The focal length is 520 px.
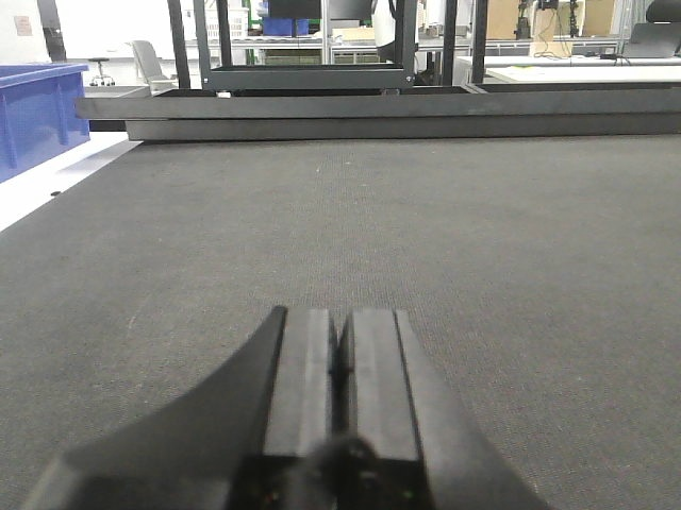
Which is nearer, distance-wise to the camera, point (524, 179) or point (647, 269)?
point (647, 269)

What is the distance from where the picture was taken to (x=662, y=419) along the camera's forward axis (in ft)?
0.967

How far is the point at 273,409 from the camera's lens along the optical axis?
7.9 centimetres

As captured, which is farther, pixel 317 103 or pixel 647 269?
pixel 317 103

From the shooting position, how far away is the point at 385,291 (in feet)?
1.431

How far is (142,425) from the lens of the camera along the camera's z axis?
0.076m

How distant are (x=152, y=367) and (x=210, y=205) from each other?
1.103 ft

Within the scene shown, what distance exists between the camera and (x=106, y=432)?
0.310 metres

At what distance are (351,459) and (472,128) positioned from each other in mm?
967

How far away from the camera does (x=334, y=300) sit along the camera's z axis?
42.4 cm

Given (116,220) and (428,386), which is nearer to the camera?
(428,386)

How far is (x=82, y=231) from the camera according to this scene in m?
0.590

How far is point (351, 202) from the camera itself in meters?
0.656

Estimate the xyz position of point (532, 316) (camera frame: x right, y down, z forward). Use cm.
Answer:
(15.4, 6.4, 39.8)

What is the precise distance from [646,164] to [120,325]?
30.33 inches

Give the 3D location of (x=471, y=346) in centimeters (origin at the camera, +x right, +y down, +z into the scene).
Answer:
(9.8, 7.9, 36.0)

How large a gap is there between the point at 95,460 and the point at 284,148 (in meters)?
0.887

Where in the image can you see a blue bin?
(38,113)
